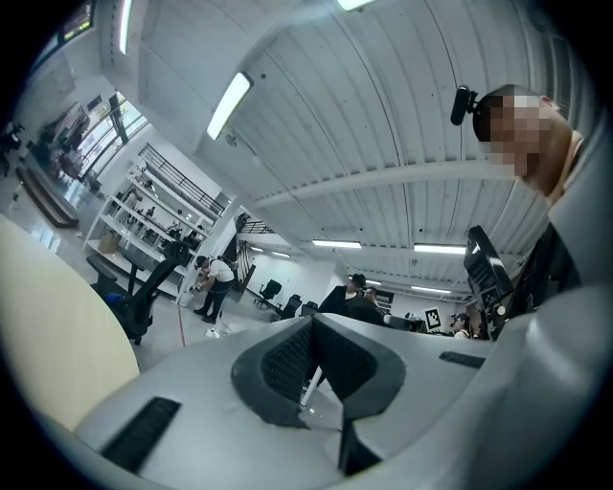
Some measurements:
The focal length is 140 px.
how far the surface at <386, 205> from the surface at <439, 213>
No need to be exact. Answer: 83 cm
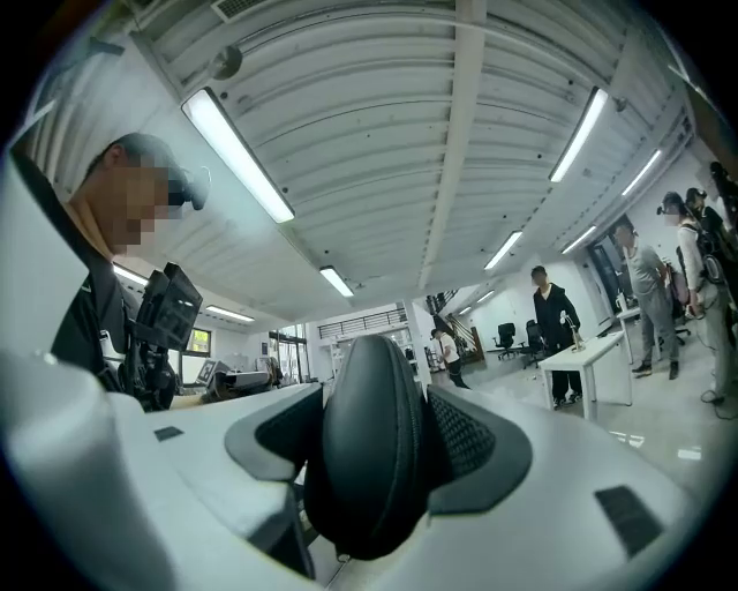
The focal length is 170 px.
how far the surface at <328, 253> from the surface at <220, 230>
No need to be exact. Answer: 148 cm
